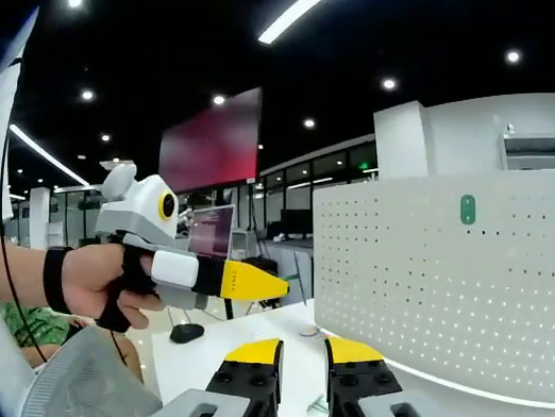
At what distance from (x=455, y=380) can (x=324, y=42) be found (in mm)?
2729

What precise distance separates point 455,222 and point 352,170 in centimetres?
389.0

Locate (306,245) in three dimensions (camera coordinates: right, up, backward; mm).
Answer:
(339, -426, -2577)

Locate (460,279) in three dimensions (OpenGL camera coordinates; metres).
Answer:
(0.276, -0.100, -0.244)

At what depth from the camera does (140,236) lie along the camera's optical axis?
158 mm

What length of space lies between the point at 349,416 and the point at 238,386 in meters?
0.04

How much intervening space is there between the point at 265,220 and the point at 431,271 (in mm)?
5499

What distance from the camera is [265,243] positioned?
9.818 ft

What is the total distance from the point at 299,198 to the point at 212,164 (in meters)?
4.33

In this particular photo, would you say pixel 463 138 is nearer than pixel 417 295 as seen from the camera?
No

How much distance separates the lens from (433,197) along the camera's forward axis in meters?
0.30

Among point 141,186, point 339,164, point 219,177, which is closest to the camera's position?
point 141,186

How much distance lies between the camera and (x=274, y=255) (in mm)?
2729

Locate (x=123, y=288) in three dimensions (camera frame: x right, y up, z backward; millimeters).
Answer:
(-133, -62, -149)

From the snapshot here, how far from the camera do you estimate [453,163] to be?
2.06 meters

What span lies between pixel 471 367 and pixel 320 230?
450 mm

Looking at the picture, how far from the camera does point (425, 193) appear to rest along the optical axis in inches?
12.16

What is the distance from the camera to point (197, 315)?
2219 millimetres

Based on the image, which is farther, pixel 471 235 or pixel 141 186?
pixel 471 235

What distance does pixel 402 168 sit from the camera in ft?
7.95

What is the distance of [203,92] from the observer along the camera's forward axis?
2.84m

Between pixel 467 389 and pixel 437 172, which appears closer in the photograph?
pixel 467 389

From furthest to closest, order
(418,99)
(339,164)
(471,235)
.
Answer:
1. (339,164)
2. (418,99)
3. (471,235)
